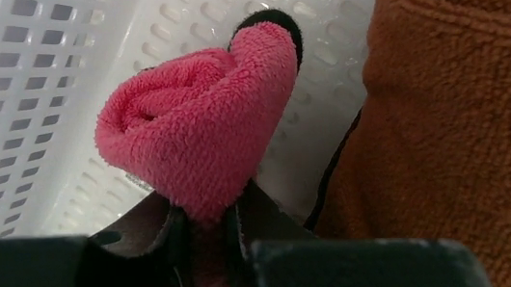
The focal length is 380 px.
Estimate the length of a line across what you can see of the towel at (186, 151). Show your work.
True span ≈ 4.8 cm
Edge pixels: (97, 127), (255, 171)
Apparent span = √((255 - 97)² + (171 - 127)²) = 164 px
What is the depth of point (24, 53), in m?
0.14
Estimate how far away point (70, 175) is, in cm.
19.2
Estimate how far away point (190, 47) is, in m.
0.16
